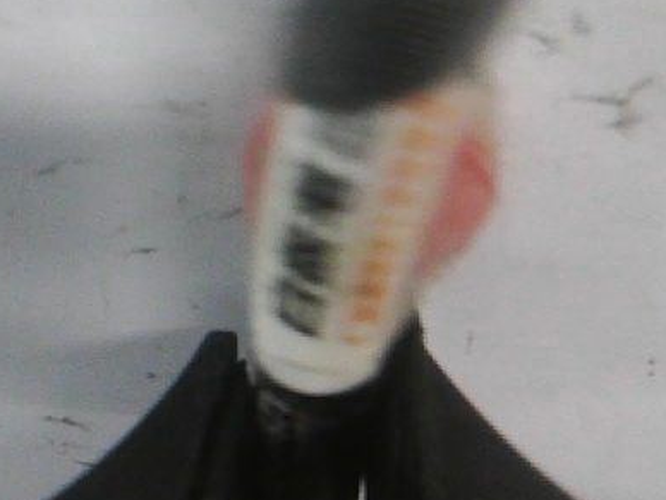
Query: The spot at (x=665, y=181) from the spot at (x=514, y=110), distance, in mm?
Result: 21 mm
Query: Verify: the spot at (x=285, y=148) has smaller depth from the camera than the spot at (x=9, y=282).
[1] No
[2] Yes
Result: 2
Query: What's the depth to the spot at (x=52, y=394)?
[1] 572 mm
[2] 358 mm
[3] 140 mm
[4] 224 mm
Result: 3
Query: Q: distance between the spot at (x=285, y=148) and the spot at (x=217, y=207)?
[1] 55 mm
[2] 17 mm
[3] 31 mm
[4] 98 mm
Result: 3
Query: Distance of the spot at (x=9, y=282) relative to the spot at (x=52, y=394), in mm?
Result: 25 mm
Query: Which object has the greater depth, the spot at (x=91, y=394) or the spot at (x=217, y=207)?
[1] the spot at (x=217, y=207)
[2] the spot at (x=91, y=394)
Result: 2
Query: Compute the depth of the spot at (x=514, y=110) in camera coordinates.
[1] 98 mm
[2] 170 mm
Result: 1
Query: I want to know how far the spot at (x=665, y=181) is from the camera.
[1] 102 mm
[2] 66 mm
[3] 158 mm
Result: 1
